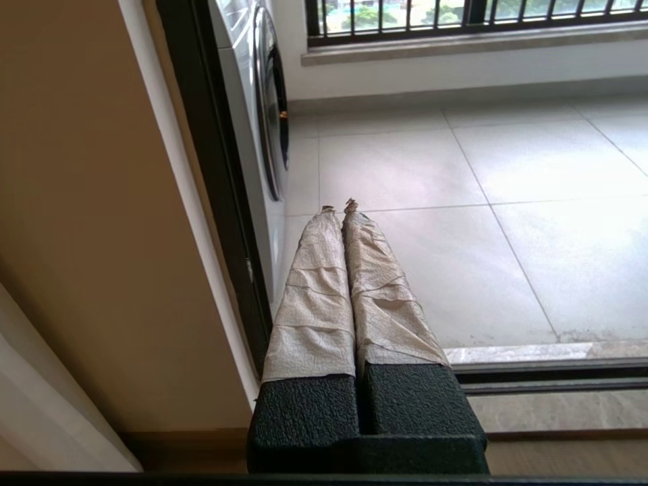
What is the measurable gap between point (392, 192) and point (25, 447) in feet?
4.583

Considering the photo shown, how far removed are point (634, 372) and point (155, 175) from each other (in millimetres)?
1140

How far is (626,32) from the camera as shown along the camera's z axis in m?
2.005

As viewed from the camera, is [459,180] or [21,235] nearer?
[21,235]

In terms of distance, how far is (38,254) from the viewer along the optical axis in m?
0.553

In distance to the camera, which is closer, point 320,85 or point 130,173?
point 130,173

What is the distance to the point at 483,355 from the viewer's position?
3.826 feet

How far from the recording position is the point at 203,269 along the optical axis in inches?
23.22

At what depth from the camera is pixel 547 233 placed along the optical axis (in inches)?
59.10

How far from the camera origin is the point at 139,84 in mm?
408

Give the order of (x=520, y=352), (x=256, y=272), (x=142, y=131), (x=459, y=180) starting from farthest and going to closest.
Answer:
(x=459, y=180) → (x=520, y=352) → (x=256, y=272) → (x=142, y=131)

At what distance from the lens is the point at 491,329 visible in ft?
4.110

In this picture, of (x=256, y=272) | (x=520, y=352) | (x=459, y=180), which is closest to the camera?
(x=256, y=272)

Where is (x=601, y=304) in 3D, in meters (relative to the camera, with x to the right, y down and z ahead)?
(0.791, 0.175, 1.285)

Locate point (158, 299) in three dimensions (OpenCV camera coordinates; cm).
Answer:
(-24.1, 8.2, 62.8)

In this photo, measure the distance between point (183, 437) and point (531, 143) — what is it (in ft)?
5.603

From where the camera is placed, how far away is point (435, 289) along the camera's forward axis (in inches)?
53.77

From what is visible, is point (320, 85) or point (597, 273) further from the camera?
point (320, 85)

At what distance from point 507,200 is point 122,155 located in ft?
4.801

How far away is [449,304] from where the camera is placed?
1.319m

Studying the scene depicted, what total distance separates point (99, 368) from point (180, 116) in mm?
495

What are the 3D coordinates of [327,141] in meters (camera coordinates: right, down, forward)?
(0.014, -0.457, 1.996)

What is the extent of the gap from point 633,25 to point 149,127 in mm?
2461
